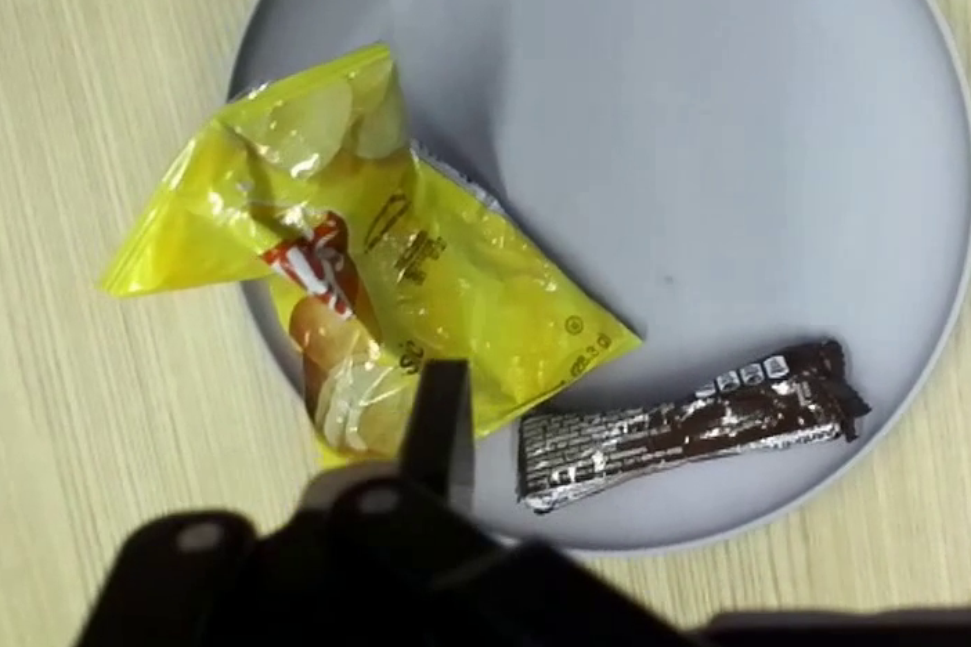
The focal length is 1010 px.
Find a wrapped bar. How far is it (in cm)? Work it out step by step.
Pixel: (692, 422)
Endpoints: (518, 465), (849, 386)
Size in the image = √((849 − 518)² + (465 − 386)²) = 340 px
Actual size ≈ 12.3 cm
Depth = focal length × actual size ÷ size in the image = 1010 × 12.3 ÷ 340 = 36.5 cm
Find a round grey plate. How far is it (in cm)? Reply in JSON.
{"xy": [683, 111], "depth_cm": 35.1}
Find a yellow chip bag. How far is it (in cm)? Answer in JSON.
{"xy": [394, 264], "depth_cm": 34.1}
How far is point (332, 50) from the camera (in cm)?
37.0
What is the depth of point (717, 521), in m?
0.373
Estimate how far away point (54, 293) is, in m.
0.425
